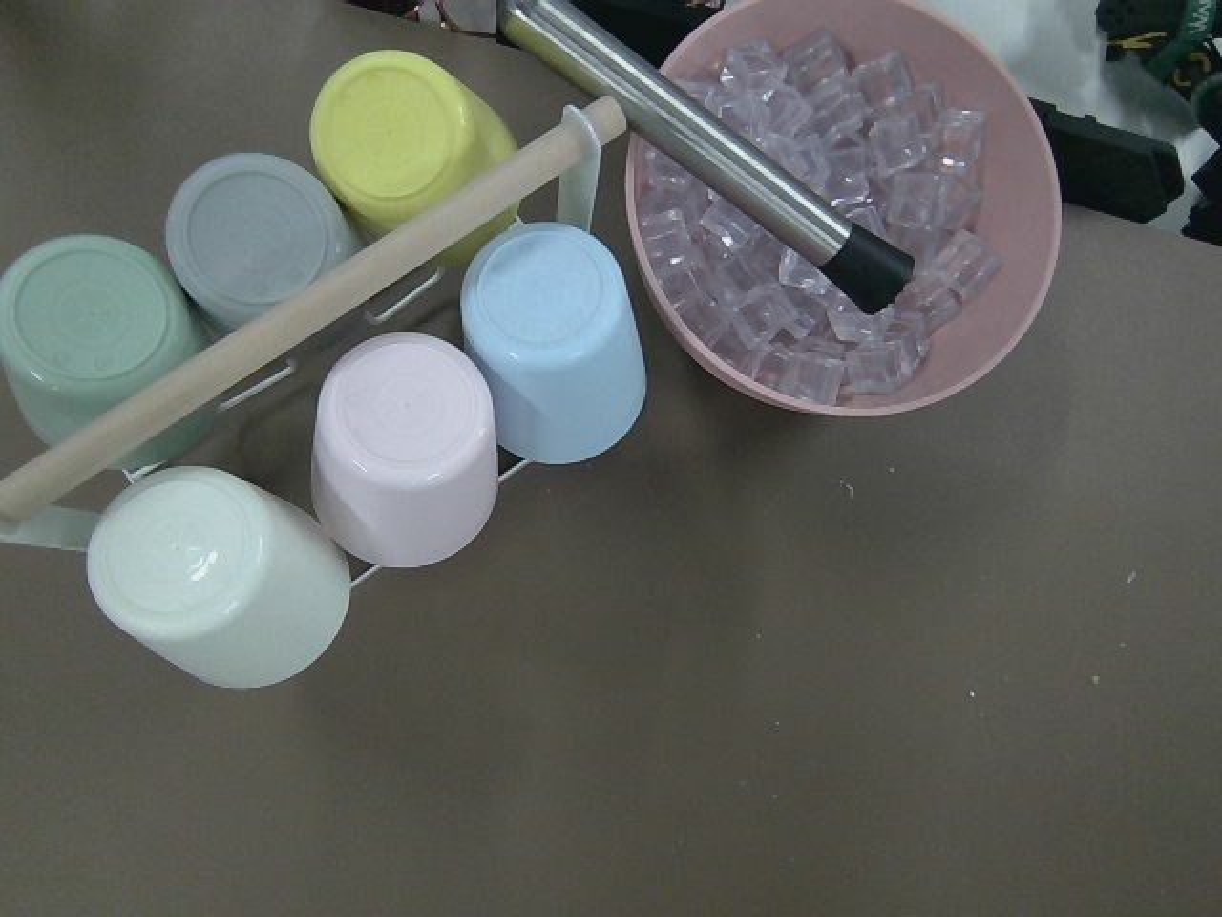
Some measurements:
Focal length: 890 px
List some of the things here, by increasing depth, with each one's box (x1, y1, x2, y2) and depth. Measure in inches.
1. white cup: [88, 468, 349, 688], 10.9 in
2. cup rack: [0, 97, 626, 552], 10.9 in
3. green cup: [0, 235, 212, 468], 11.2 in
4. light pink cup: [313, 332, 498, 567], 11.3 in
5. blue cup: [460, 224, 645, 464], 11.8 in
6. yellow cup: [309, 50, 517, 266], 11.9 in
7. metal muddler: [498, 0, 913, 313], 15.5 in
8. clear plastic ice cube: [638, 208, 699, 279], 16.0 in
9. clear plastic ice cube: [720, 38, 787, 99], 16.3 in
10. clear plastic ice cube: [777, 350, 846, 405], 16.3 in
11. pink bowl: [626, 0, 1062, 416], 16.5 in
12. clear plastic ice cube: [783, 29, 848, 92], 16.6 in
13. clear plastic ice cube: [699, 199, 762, 254], 16.7 in
14. clear plastic ice cube: [808, 75, 869, 139], 16.7 in
15. clear plastic ice cube: [846, 340, 911, 394], 16.8 in
16. clear plastic ice cube: [930, 109, 987, 180], 16.9 in
17. clear plastic ice cube: [930, 229, 1002, 302], 17.0 in
18. clear plastic ice cube: [869, 111, 926, 178], 17.0 in
19. clear plastic ice cube: [821, 290, 894, 344], 17.1 in
20. clear plastic ice cube: [852, 52, 913, 109], 17.1 in

